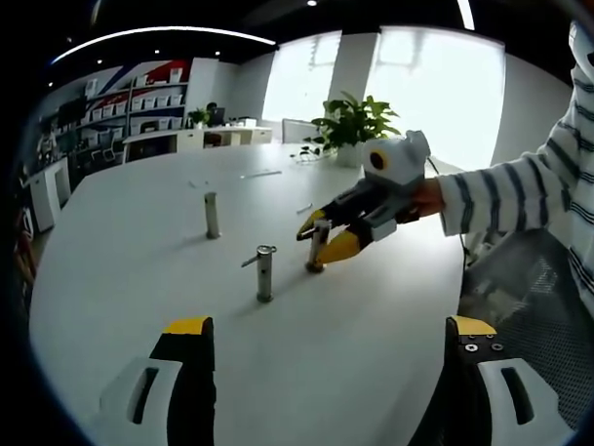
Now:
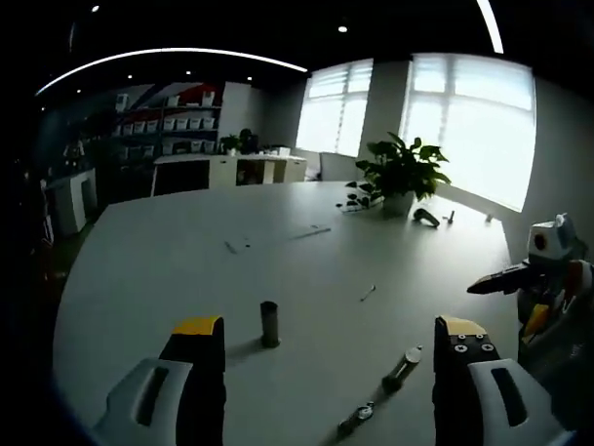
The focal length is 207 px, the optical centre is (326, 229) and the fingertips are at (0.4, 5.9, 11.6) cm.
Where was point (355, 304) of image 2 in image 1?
[292, 214]
